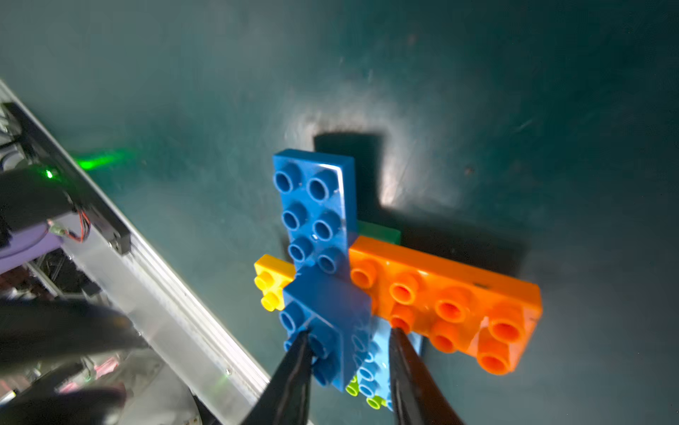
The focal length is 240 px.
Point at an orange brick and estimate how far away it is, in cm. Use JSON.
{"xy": [475, 309], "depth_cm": 7.9}
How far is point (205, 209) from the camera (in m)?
0.182
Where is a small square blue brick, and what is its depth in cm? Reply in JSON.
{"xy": [373, 370], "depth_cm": 11.8}
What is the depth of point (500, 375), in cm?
11.5
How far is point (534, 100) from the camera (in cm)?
6.8
